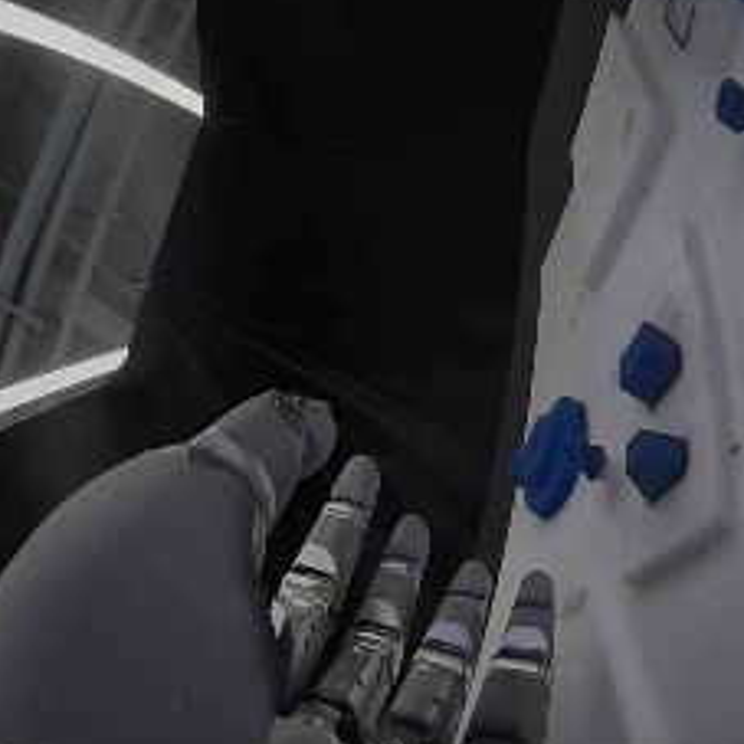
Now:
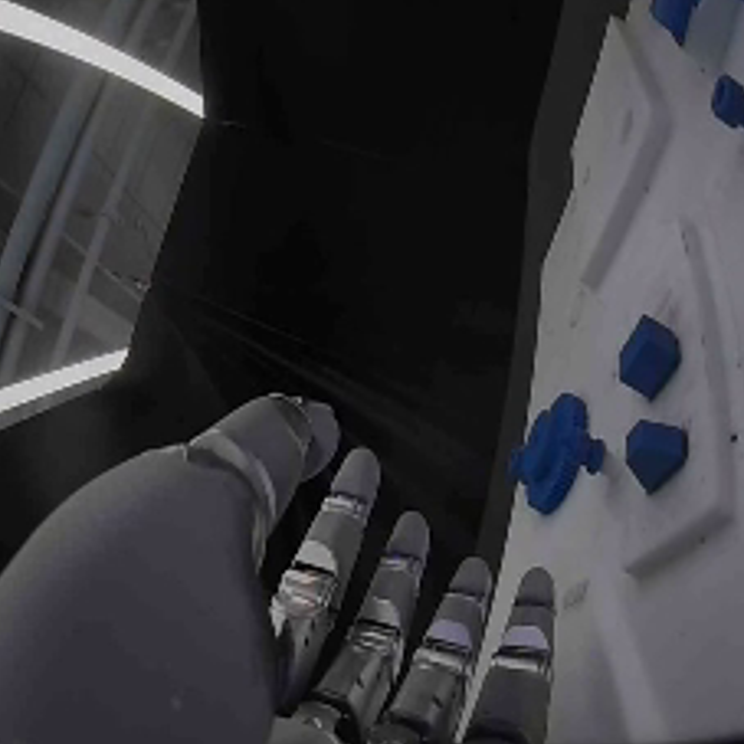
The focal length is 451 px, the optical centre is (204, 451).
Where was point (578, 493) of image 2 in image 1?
[578, 499]
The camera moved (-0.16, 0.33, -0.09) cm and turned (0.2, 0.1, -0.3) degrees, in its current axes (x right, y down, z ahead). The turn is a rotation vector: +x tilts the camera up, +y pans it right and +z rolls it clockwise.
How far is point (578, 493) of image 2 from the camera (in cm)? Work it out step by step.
Match in image 1: (578, 499)
Lens distortion: too large to triangulate
Estimated depth ≈ 16.5 cm
